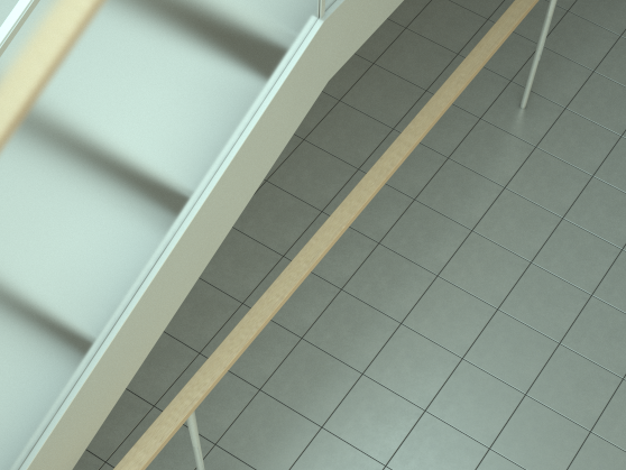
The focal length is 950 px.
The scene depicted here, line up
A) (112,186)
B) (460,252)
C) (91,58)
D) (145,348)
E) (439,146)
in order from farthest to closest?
(439,146)
(460,252)
(145,348)
(112,186)
(91,58)

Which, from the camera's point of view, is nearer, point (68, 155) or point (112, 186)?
point (68, 155)

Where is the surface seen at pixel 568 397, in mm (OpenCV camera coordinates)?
(1119, 694, 4119)

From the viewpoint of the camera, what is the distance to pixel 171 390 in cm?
409

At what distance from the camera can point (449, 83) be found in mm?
4033

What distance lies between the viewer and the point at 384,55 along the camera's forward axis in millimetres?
5405

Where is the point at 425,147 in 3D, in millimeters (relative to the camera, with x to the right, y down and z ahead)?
(564, -414, 5010)

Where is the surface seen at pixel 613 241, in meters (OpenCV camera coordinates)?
(1.44, 0.03, 4.67)

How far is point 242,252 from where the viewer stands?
4570 mm

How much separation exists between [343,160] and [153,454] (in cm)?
232

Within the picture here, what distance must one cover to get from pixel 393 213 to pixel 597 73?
147cm

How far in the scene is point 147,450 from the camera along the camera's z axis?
2.98m

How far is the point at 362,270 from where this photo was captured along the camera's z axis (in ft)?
14.8

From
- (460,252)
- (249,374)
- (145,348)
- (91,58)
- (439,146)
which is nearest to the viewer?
(91,58)

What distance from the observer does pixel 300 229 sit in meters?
4.66

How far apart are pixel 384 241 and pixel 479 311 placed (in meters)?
0.57

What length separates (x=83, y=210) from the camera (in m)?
2.37

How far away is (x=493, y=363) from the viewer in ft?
13.8

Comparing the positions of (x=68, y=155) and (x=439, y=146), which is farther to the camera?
(x=439, y=146)

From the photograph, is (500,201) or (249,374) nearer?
(249,374)

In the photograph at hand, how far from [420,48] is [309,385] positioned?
84.3 inches

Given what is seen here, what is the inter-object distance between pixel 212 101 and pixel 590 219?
104 inches

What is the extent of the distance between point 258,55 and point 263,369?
173 cm
